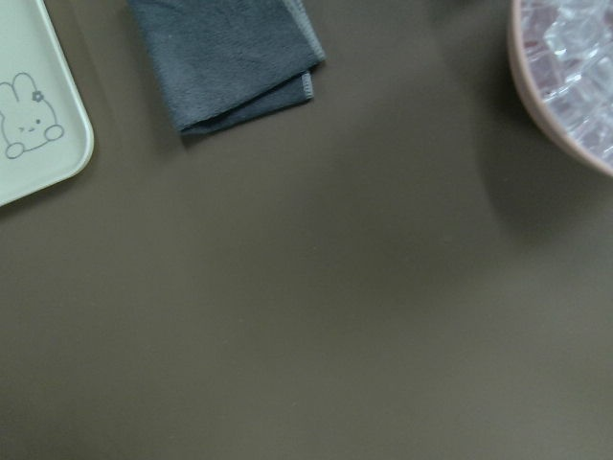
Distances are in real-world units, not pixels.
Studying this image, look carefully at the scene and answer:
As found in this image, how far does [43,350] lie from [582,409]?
45.4 centimetres

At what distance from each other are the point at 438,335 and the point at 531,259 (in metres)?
0.090

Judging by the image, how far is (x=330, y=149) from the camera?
34.4cm

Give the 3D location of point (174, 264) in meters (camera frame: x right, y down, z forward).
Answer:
(-0.112, 0.030, 0.373)

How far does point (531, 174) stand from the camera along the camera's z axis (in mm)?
324

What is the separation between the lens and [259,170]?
0.354 metres

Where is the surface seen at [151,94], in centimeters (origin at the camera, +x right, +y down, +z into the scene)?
(-12.7, -10.9, 36.0)

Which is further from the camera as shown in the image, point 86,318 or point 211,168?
point 86,318

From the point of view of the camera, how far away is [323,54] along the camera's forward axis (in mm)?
330

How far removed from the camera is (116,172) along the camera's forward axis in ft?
1.219

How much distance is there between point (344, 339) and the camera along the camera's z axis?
1.174ft

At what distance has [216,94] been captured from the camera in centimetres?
33.9

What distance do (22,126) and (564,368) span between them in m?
0.482

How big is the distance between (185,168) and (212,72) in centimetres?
7.9

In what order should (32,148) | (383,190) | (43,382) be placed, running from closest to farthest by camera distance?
(383,190)
(32,148)
(43,382)

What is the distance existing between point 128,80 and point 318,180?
0.579 ft

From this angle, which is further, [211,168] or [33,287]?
[33,287]

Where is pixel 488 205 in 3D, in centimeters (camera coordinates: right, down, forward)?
(13.5, -1.7, 33.1)

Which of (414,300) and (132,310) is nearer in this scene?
(414,300)

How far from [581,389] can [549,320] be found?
59 millimetres

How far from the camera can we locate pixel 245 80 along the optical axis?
337 mm

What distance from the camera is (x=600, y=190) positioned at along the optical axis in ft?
1.045

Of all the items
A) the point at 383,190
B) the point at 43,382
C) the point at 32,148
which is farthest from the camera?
the point at 43,382
